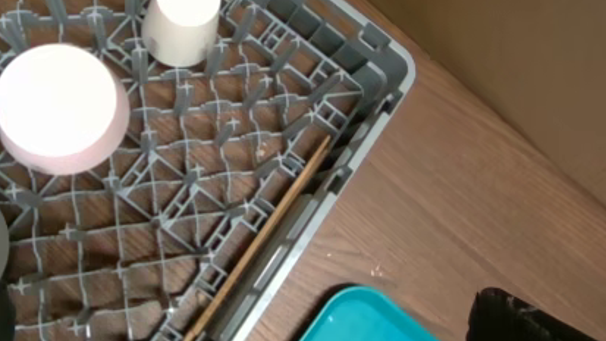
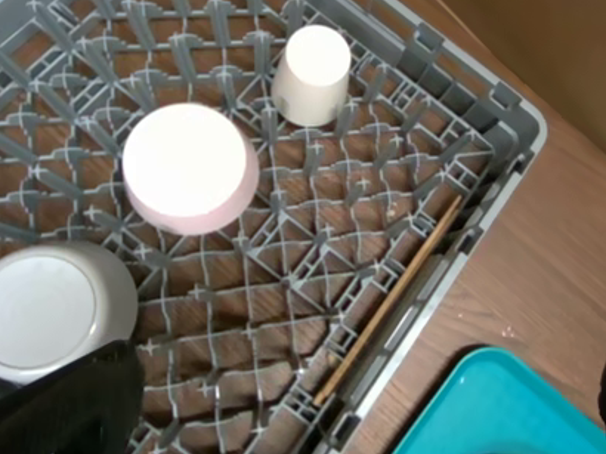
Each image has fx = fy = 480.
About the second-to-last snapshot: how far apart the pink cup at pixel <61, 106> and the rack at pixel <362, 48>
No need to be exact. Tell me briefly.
Around 30 cm, point to point.
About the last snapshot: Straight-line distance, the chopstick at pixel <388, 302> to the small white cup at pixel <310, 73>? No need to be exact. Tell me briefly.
approx 23 cm
